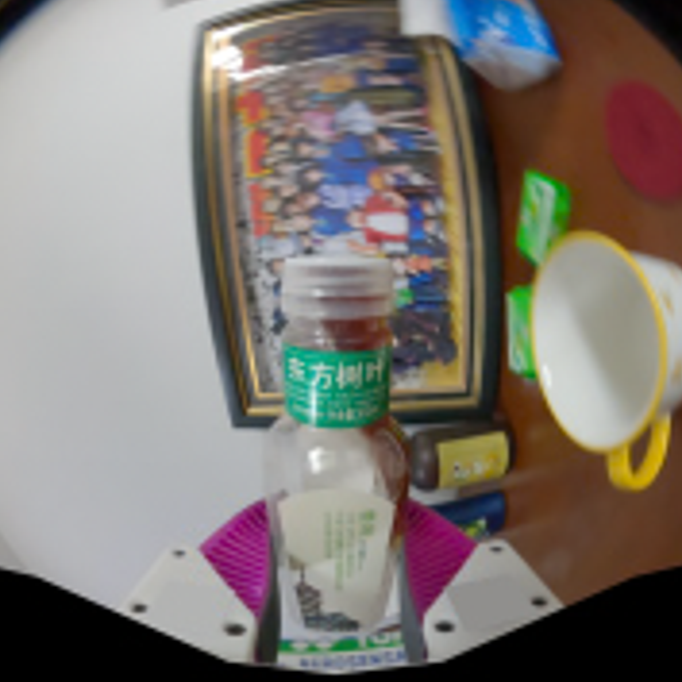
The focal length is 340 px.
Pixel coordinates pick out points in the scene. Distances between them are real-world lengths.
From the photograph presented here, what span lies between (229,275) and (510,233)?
322mm

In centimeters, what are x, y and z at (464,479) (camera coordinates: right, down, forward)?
(13.7, 15.0, 33.1)

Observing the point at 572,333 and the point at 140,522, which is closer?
the point at 572,333

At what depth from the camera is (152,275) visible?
416mm

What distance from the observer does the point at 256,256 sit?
0.379 metres

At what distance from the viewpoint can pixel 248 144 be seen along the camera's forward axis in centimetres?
33.8

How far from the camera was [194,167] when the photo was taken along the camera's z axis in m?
0.325

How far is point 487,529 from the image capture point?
0.345 metres

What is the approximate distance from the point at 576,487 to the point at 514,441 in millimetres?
121

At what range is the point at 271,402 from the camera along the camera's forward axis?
1.364 feet

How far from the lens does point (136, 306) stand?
1.395 feet

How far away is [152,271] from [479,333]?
43.6 centimetres

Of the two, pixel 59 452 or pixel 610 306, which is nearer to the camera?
pixel 610 306

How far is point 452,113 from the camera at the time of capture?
0.985ft

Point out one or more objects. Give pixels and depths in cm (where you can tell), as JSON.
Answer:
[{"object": "brown tabletop", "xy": [618, 190]}, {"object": "blue-and-white packet", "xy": [495, 17]}, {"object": "printed picture mat", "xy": [360, 152], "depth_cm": 32.9}, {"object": "white cup", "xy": [610, 344], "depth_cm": 13.2}, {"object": "clear plastic bottle", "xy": [341, 460]}]

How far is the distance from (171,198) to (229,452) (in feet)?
1.289

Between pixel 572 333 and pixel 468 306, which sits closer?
pixel 572 333

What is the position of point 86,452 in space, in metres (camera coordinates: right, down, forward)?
(-0.493, 0.204, 0.483)
